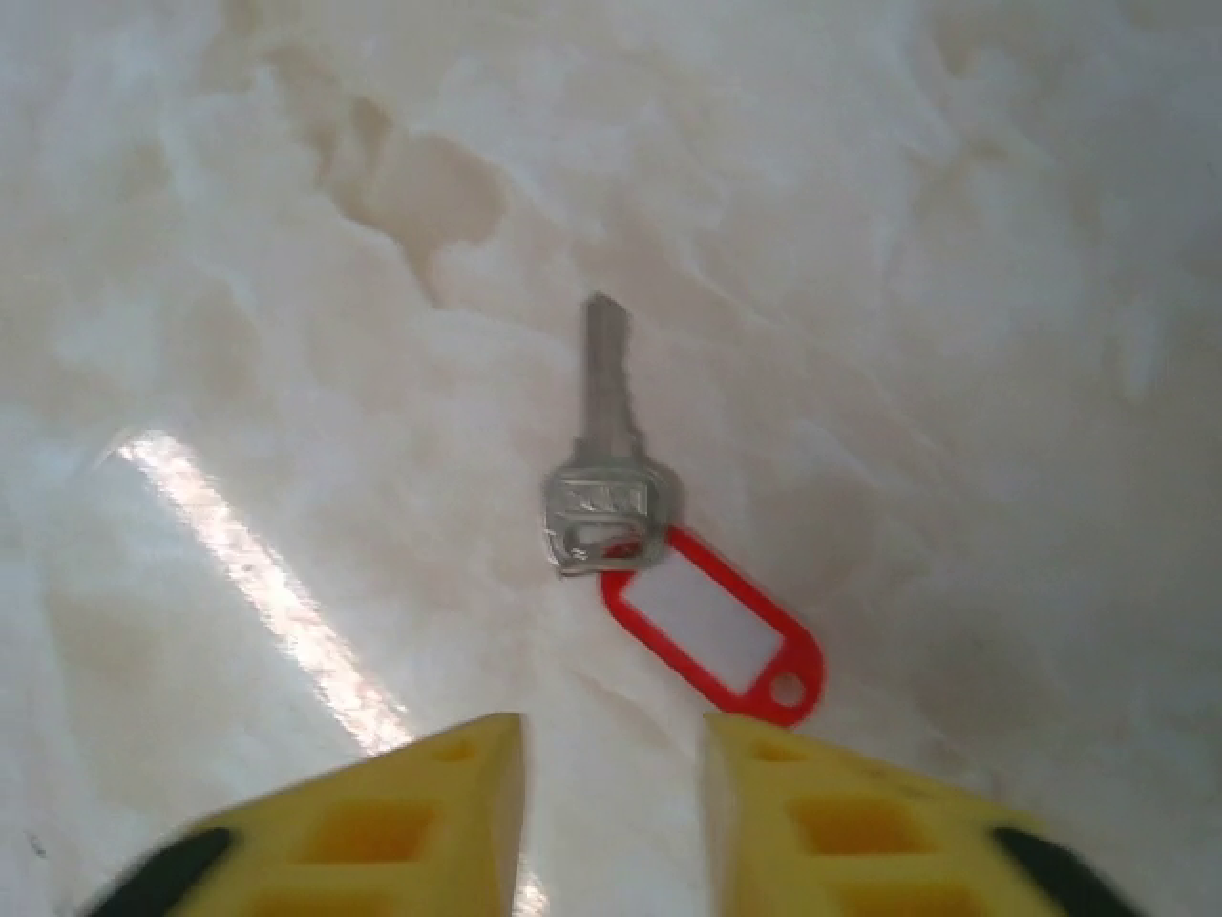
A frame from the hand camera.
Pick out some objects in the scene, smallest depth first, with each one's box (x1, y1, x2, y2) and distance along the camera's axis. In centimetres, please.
red key tag: [601, 527, 825, 726]; 14.6 cm
silver metal key: [544, 294, 678, 575]; 14.8 cm

